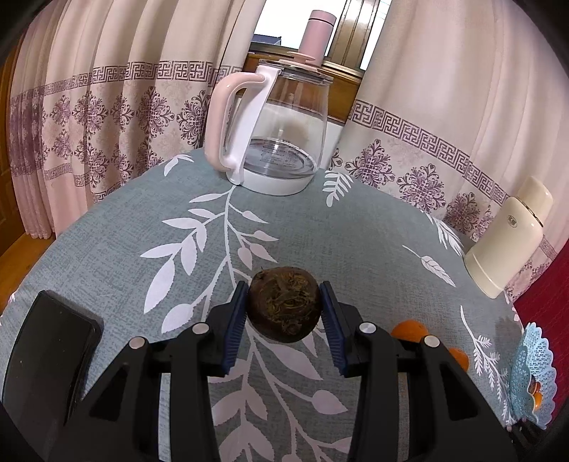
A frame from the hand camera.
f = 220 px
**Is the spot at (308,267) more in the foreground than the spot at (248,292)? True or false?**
false

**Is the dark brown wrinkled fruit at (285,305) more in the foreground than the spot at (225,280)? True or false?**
true

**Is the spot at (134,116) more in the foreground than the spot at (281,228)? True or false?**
false

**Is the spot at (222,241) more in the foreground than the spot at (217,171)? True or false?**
true

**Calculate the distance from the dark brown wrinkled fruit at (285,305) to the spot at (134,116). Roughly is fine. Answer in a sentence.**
It's about 608 mm.

